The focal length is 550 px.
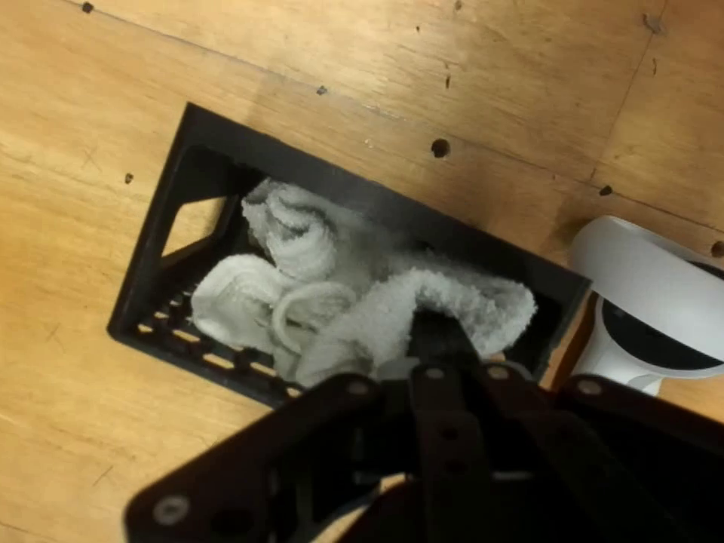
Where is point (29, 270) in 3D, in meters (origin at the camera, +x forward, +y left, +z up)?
(0.303, 0.188, 0.001)

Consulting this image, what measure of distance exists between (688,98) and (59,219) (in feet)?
1.114

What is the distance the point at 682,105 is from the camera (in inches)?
11.54

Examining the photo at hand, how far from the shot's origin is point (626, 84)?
29.1cm

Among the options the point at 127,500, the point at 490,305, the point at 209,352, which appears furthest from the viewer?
the point at 127,500

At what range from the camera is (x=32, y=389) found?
31.5 cm

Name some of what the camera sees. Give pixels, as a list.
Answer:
- white towel (369,325)

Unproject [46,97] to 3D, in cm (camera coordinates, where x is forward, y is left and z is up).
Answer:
(28.7, 16.8, 9.3)

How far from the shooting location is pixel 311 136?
29.3 cm

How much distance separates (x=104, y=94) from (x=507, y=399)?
26.6 cm

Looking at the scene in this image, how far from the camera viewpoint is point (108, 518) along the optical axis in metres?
0.329

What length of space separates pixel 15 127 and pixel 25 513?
0.754 ft

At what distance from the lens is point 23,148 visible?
11.47 inches

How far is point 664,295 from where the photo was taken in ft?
0.738

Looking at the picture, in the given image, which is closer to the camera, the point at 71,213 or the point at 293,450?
the point at 293,450

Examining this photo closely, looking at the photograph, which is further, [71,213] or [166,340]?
[71,213]

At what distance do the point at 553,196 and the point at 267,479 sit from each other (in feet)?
0.823

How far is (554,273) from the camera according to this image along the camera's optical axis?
0.549 ft
